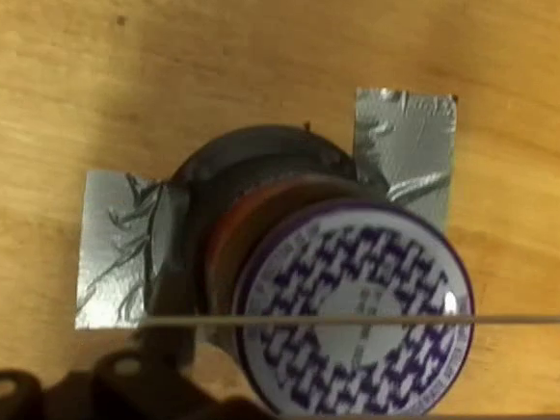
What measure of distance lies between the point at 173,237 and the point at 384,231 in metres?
0.147

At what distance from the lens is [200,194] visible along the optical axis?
306mm

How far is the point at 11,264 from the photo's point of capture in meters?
0.300

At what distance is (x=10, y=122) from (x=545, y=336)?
10.60 inches

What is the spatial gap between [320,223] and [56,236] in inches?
6.39

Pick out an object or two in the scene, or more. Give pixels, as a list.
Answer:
- thin tan rubber band [403,320]

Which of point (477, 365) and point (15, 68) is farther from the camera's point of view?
point (477, 365)

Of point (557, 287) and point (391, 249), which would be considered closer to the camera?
point (391, 249)

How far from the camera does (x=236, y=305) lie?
0.607 feet

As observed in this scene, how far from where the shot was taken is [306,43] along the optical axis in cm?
31.2

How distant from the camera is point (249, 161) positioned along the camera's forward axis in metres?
0.302

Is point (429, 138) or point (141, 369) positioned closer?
point (141, 369)

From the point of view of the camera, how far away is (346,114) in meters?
0.320

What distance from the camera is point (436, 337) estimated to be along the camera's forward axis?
193mm

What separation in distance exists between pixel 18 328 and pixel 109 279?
0.145ft

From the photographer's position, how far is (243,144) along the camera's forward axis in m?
0.310

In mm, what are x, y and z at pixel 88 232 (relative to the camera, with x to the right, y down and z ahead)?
(-84, 10, 305)

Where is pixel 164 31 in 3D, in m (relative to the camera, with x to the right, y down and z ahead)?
(-0.050, -0.077, 0.300)
